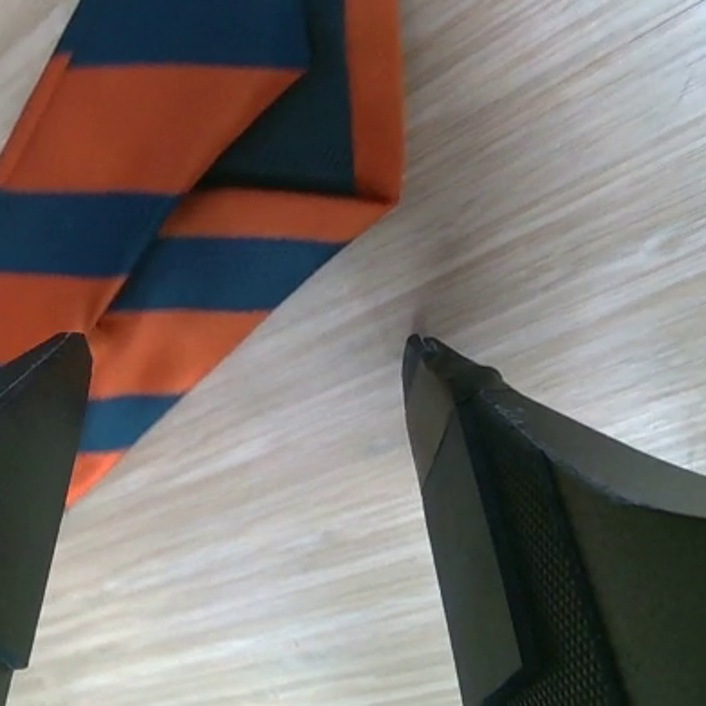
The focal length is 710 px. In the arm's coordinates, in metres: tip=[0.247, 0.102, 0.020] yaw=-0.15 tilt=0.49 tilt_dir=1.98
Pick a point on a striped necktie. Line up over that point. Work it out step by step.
Striped necktie: at (206, 141)
Spot straight below the gripper: (249, 343)
Error right in the picture ≈ -0.008 m
Error up in the picture ≈ 0.045 m
Picture right, in the arm's axes = (cos(yaw), sin(yaw)) = (cos(-0.15), sin(-0.15)) = (0.989, -0.149)
Picture up, in the arm's axes = (-sin(yaw), cos(yaw)) = (0.149, 0.989)
Move = error right * picture right + error up * picture up = -0.008 * (0.989, -0.149) + 0.045 * (0.149, 0.989) = (-0.001, 0.046) m
Goal = tip + move = (0.247, 0.102) + (-0.001, 0.046) = (0.246, 0.148) m
Distance to move = sqrt((-0.001)^2 + 0.046^2) = 0.046 m
Already lined up (within 0.02 m)? 0.046 >= 0.02, so no
